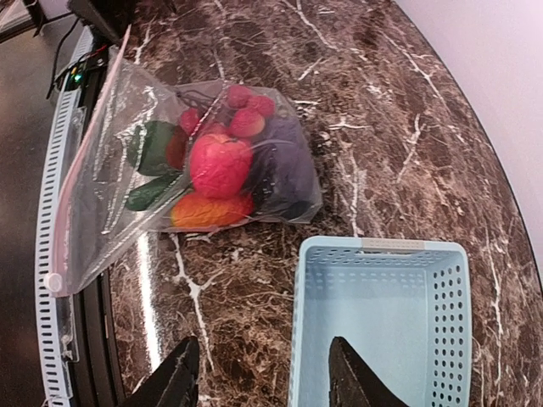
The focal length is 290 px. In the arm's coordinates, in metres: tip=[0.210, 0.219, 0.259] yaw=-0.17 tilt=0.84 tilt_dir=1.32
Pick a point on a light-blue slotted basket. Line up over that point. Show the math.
Light-blue slotted basket: at (393, 296)
Where the gripper would land: (247, 328)
Offset right in the picture ≈ 0.191 m
Offset up in the picture ≈ 0.031 m
Picture right, in the arm's axes = (cos(yaw), sin(yaw)) = (cos(-0.17), sin(-0.17)) = (0.986, -0.169)
Picture up, in the arm's axes = (-sin(yaw), cos(yaw)) = (0.169, 0.986)
Move = offset right * picture right + offset up * picture up = 0.191 * (0.986, -0.169) + 0.031 * (0.169, 0.986) = (0.194, -0.002) m
Target = tip + move = (0.210, 0.219) + (0.194, -0.002) = (0.404, 0.217) m
Distance to move = sqrt(0.194^2 + (-0.002)^2) = 0.194 m
Lined up before moving (within 0.02 m)? 0.194 >= 0.02, so no
